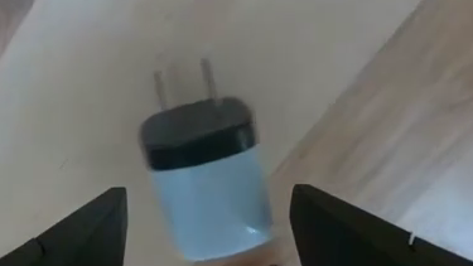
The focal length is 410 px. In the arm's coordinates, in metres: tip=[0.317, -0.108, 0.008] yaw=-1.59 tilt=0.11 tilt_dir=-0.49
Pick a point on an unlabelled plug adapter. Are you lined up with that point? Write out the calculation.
Unlabelled plug adapter: at (197, 135)
Where the gripper would land: (214, 203)
Gap right in the picture ≈ -0.005 m
Gap up in the picture ≈ 0.020 m
Picture right, in the arm's axes = (cos(yaw), sin(yaw)) = (cos(-1.59), sin(-1.59)) = (-0.019, -1.000)
Picture up, in the arm's axes = (-sin(yaw), cos(yaw)) = (1.000, -0.019)
Move = gap right × picture right + gap up × picture up = -0.005 × (-0.019, -1.000) + 0.020 × (1.000, -0.019) = (0.020, 0.005) m
Goal = tip + move = (0.317, -0.108) + (0.020, 0.005) = (0.337, -0.103) m
Distance to move = √(0.020² + 0.005²) = 0.021 m
Lined up (within 0.02 m)? 0.021 ≥ 0.02, so no
